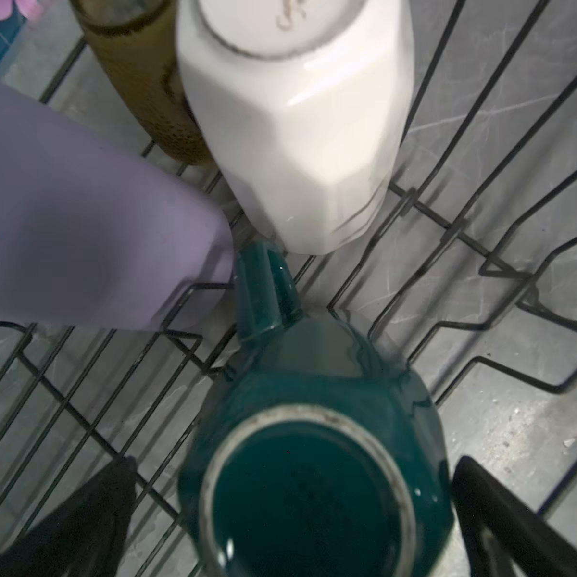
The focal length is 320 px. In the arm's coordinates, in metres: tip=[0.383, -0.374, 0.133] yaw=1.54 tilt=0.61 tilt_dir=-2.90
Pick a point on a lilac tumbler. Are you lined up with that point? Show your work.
Lilac tumbler: pixel (26, 200)
Where the gripper would land if lowered vertically: (292, 478)
Gap right in the picture: about -0.062 m
Gap up in the picture: about 0.071 m
Picture right, in the arm's axes = (cos(yaw), sin(yaw)) = (cos(1.54), sin(1.54)) = (0.031, 1.000)
Picture up, in the arm's axes = (-sin(yaw), cos(yaw)) = (-1.000, 0.031)
Move = gap right * picture right + gap up * picture up = -0.062 * (0.031, 1.000) + 0.071 * (-1.000, 0.031) = (-0.073, -0.060) m
New position = tip + move = (0.383, -0.374) + (-0.073, -0.060) = (0.310, -0.434) m
Distance to move = sqrt((-0.073)^2 + (-0.060)^2) = 0.094 m
Lined up (within 0.02 m)? 0.094 >= 0.02, so no
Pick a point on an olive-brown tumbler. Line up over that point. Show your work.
Olive-brown tumbler: pixel (146, 84)
Where the gripper would land if lowered vertically: (292, 478)
Gap right in the picture: about -0.068 m
Gap up in the picture: about 0.142 m
Picture right, in the arm's axes = (cos(yaw), sin(yaw)) = (cos(1.54), sin(1.54)) = (0.031, 1.000)
Picture up, in the arm's axes = (-sin(yaw), cos(yaw)) = (-1.000, 0.031)
Move = gap right * picture right + gap up * picture up = -0.068 * (0.031, 1.000) + 0.142 * (-1.000, 0.031) = (-0.144, -0.064) m
New position = tip + move = (0.383, -0.374) + (-0.144, -0.064) = (0.239, -0.438) m
Distance to move = sqrt((-0.144)^2 + (-0.064)^2) = 0.158 m
Already lined up (within 0.02 m)? 0.158 >= 0.02, so no
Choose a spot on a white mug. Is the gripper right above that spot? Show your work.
White mug: pixel (302, 125)
Where the gripper would land if lowered vertically: (292, 478)
Gap right in the picture: about 0.007 m
Gap up in the picture: about 0.089 m
Picture right, in the arm's axes = (cos(yaw), sin(yaw)) = (cos(1.54), sin(1.54)) = (0.031, 1.000)
Picture up, in the arm's axes = (-sin(yaw), cos(yaw)) = (-1.000, 0.031)
Move = gap right * picture right + gap up * picture up = 0.007 * (0.031, 1.000) + 0.089 * (-1.000, 0.031) = (-0.089, 0.010) m
New position = tip + move = (0.383, -0.374) + (-0.089, 0.010) = (0.294, -0.364) m
Distance to move = sqrt((-0.089)^2 + 0.010^2) = 0.090 m
Lined up (within 0.02 m)? 0.090 >= 0.02, so no
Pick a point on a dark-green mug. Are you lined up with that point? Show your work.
Dark-green mug: pixel (316, 399)
Where the gripper would land if lowered vertically: (292, 478)
Gap right in the picture: about 0.010 m
Gap up in the picture: about 0.026 m
Picture right, in the arm's axes = (cos(yaw), sin(yaw)) = (cos(1.54), sin(1.54)) = (0.031, 1.000)
Picture up, in the arm's axes = (-sin(yaw), cos(yaw)) = (-1.000, 0.031)
Move = gap right * picture right + gap up * picture up = 0.010 * (0.031, 1.000) + 0.026 * (-1.000, 0.031) = (-0.026, 0.011) m
New position = tip + move = (0.383, -0.374) + (-0.026, 0.011) = (0.357, -0.363) m
Distance to move = sqrt((-0.026)^2 + 0.011^2) = 0.028 m
Lined up (within 0.02 m)? 0.028 >= 0.02, so no
